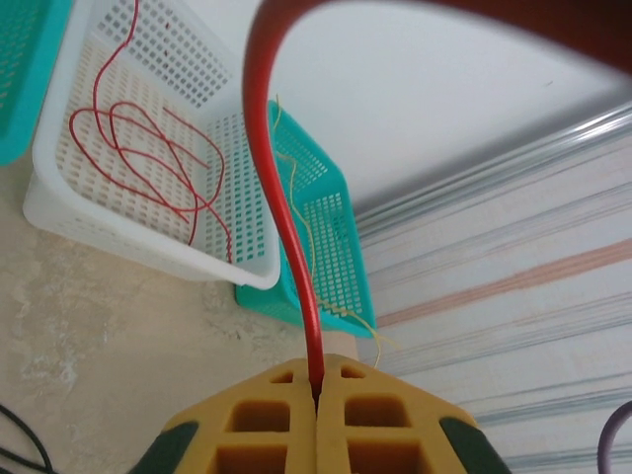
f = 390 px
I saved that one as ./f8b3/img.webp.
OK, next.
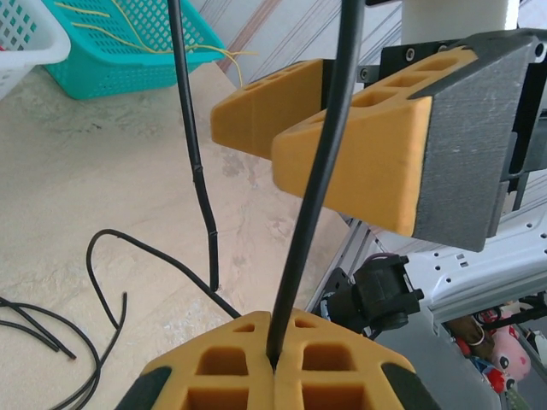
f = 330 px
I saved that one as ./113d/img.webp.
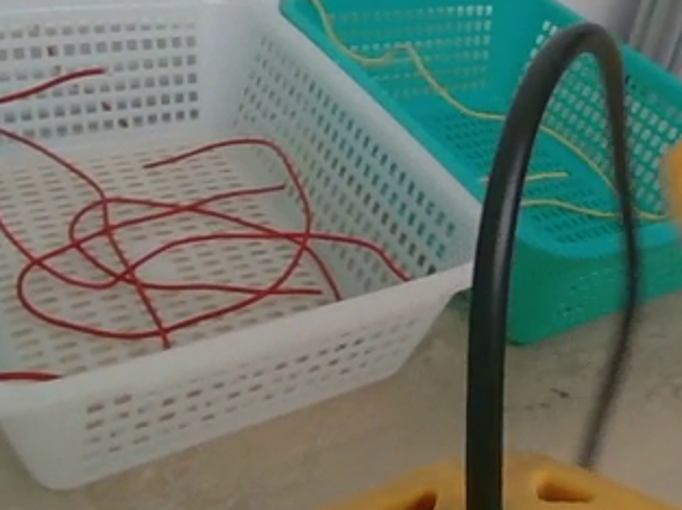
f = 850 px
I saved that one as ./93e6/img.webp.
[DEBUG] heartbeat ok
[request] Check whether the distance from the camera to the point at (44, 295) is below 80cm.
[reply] yes
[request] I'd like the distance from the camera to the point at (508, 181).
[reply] The point at (508, 181) is at a depth of 7.8cm.
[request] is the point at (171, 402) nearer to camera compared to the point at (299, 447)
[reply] yes
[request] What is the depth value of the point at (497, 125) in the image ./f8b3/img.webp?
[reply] Relative to the camera, the point at (497, 125) in the image ./f8b3/img.webp sits at a depth of 83.5cm.
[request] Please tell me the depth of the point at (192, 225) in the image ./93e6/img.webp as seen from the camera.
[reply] From the lens, the point at (192, 225) in the image ./93e6/img.webp is about 57.3cm away.
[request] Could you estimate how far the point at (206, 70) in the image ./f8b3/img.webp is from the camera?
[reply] The estimated depth of the point at (206, 70) in the image ./f8b3/img.webp from the camera is 54.4cm.
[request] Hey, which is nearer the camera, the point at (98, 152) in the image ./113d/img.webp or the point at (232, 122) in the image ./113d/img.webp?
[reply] Between the point at (98, 152) in the image ./113d/img.webp and the point at (232, 122) in the image ./113d/img.webp, the one more in the foreground is the point at (232, 122) in the image ./113d/img.webp.
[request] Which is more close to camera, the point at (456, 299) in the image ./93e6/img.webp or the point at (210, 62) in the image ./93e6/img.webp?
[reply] Between the point at (456, 299) in the image ./93e6/img.webp and the point at (210, 62) in the image ./93e6/img.webp, the one more in the foreground is the point at (456, 299) in the image ./93e6/img.webp.
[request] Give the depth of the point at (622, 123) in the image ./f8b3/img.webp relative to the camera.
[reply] From where the picture was taken, the point at (622, 123) in the image ./f8b3/img.webp is about 74.6cm away.
